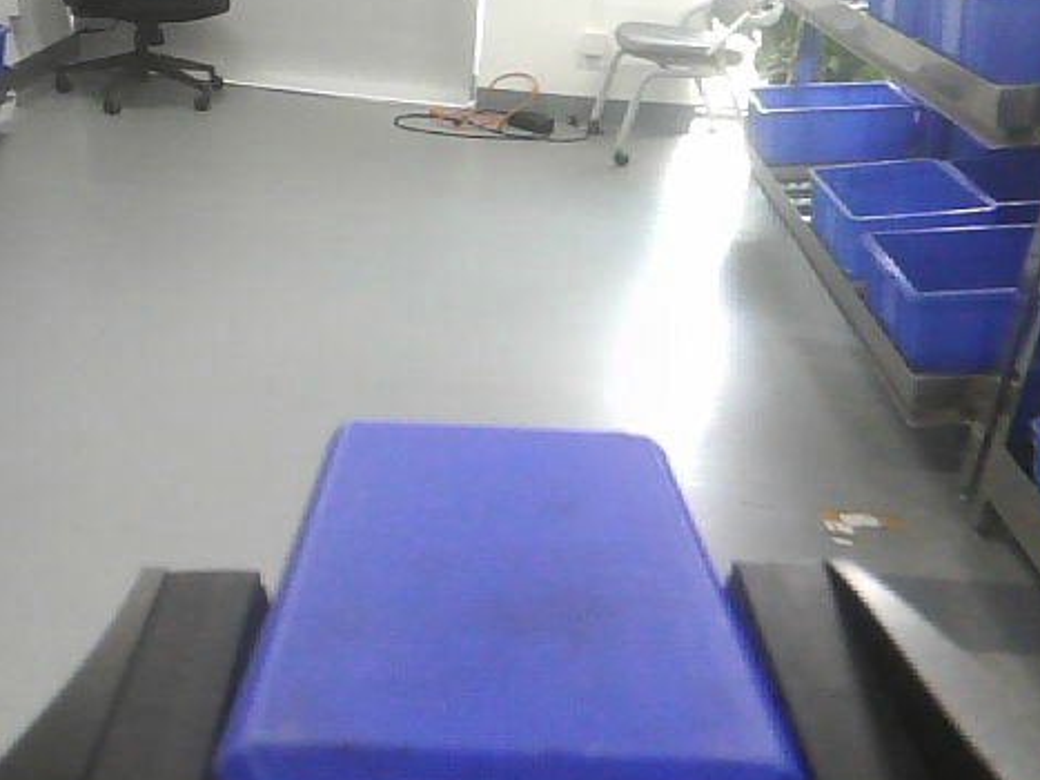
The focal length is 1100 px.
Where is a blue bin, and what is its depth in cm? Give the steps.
Location: (504, 705)
Edge pixels: (250, 667), (760, 667)
Size in pixels = 760 - 250 = 510 px
Real size ≈ 4.0 cm
Depth = focal length × real size / size in pixels = 1100 × 4.0 / 510 = 8.6 cm
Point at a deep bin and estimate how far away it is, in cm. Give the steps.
Location: (889, 197)
Edge pixels: (817, 233), (958, 172)
Size in pixels = √((958 - 817)² + (233 - 172)²) = 154 px
Real size ≈ 36.7 cm
Depth = focal length × real size / size in pixels = 1100 × 36.7 / 154 = 262.1 cm
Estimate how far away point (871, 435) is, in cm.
221.7
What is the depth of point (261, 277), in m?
2.726
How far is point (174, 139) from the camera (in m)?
3.767
